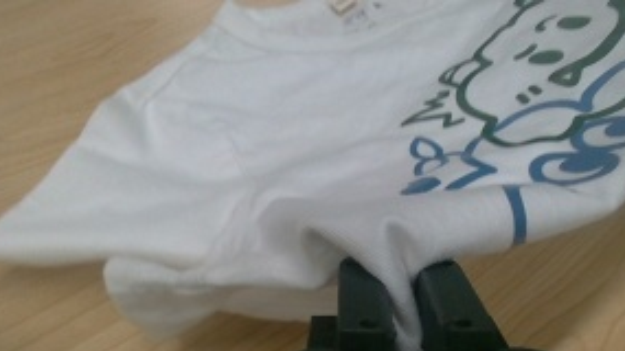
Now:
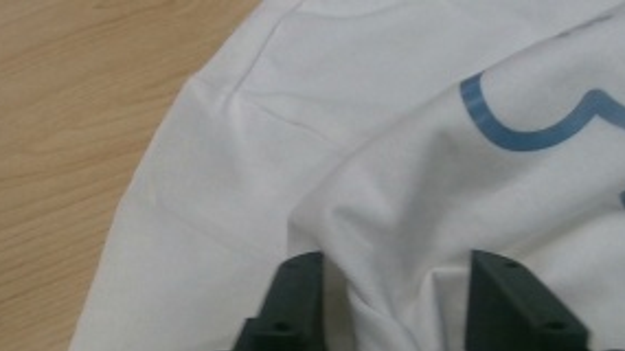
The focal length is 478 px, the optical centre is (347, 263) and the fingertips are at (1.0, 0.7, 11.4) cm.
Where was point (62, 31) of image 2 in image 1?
[28, 74]
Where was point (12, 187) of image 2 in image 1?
out of view
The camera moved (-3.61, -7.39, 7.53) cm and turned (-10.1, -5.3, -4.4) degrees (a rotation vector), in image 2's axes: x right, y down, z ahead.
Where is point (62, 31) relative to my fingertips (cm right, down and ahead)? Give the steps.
In image 1: (28, 74)
Lens distortion: small
Corrected for the turn = (28, 74) rotated by (10.1, 5.3, 4.4) degrees = (81, -42)
Disparity in y = -42 - 31 = -73 px
Pixels from centre = -42 - 263 = -305 px
Depth = (focal length × move down - pixels from centre × move ahead) / disparity = (478 × (-7.39) - (-305) × 7.53) / (-73) = (-3532.42 - (-2296.65)) / (-73) = -1235.77 / (-73) = 16.9 cm
Right of the camera = (x - centre x) × depth / focal length = (62 - 347) × 16.9 / 478 = -10.1 cm
Down from the camera = (y - centre y) × depth / focal length = (31 - 263) × 16.9 / 478 = -8.2 cm
From the fingertips = (right, down, depth) - fingertips = (-10.1, -8.2, 16.9) - (1.0, 0.7, 11.4) = (-11.1, -8.9, 5.5) cm
Would closing now pinch that exact spot? no
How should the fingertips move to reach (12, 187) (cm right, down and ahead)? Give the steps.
In image 1: out of view, so can't triangulate
Estimated depth ≈ 14.2 cm
Right of the camera ≈ -10.1 cm
Down from the camera ≈ -2.3 cm
From the fingertips = (right, down, depth) - fingertips = (-10.1, -2.3, 14.2) - (1.0, 0.7, 11.4) = (-11.1, -3.0, 2.8) cm
Would closing now pinch that exact spot? no
